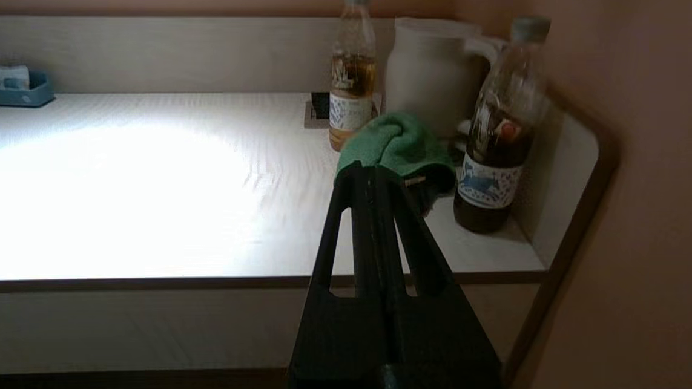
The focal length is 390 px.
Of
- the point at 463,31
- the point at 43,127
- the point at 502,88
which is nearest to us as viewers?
the point at 502,88

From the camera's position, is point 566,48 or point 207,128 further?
point 207,128

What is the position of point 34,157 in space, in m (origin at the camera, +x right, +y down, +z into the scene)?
(-0.472, -0.056, 0.577)

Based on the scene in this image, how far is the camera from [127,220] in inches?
18.25

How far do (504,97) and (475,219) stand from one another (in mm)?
144

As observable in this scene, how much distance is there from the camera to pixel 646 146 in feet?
1.036

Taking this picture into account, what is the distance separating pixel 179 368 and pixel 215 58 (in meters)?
0.567

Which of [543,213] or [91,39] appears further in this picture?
[91,39]

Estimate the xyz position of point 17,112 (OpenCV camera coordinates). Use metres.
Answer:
(-0.613, -0.152, 0.710)

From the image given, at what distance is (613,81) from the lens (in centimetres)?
34.5

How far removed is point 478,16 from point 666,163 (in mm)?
418

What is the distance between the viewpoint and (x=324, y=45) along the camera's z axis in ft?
2.503

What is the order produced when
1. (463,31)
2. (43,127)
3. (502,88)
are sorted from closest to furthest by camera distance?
(502,88) → (463,31) → (43,127)

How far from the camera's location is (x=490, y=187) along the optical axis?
0.422 metres

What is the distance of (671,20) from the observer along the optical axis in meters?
0.288

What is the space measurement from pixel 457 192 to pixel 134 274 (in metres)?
0.364

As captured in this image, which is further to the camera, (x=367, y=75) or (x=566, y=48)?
(x=367, y=75)

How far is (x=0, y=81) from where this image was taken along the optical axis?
2.372 feet

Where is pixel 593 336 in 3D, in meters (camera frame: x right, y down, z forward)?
(0.248, 0.142, 0.391)

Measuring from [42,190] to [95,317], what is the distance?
0.216m

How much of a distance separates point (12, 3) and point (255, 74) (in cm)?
45.9

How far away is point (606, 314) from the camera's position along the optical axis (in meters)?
0.373

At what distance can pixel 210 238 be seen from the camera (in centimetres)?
44.4
